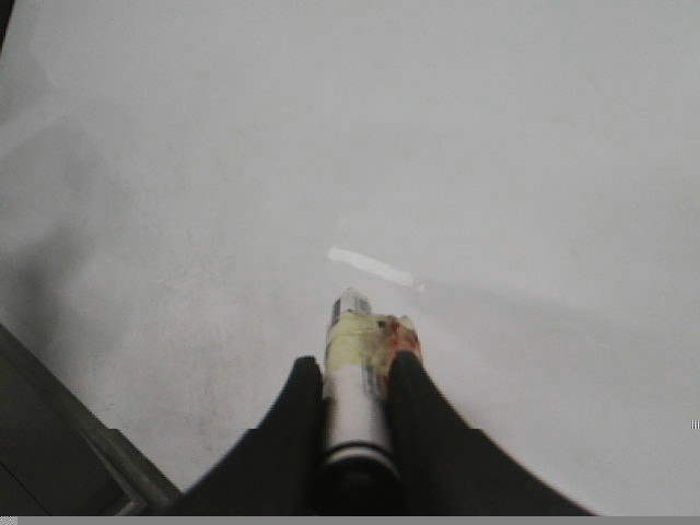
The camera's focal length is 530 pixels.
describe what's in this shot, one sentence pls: A dark gripper holds a whitish cylindrical item with a yellowish wrap and reddish marks over a plain light grey surface, with a short white streak just past its tip and a dark edge at lower left.
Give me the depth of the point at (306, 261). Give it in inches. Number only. 11.5
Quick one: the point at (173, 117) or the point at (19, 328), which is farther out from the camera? point at (19, 328)
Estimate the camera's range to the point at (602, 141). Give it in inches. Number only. 8.2
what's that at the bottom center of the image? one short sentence It's a pale, tube-like object with a yellowish band, held between dark gripper fingers.
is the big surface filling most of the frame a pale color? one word Yes
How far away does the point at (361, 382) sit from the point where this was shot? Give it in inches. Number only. 4.2
